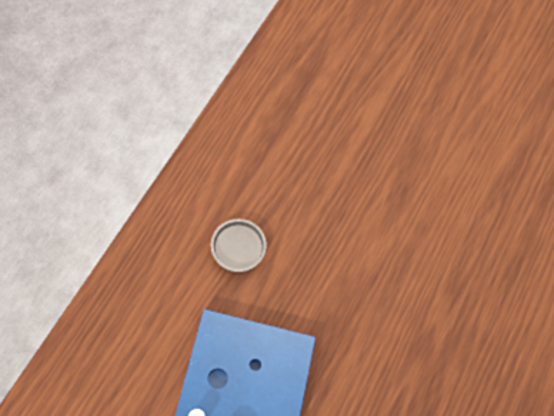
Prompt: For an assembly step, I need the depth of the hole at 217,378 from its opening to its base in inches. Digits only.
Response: 0.4

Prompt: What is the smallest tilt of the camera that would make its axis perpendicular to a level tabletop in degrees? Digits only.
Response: 22

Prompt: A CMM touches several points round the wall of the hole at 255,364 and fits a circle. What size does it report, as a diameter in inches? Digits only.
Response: 0.5

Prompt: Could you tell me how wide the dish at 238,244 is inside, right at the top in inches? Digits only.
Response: 2.3

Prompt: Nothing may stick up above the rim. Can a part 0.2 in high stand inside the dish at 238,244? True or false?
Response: True

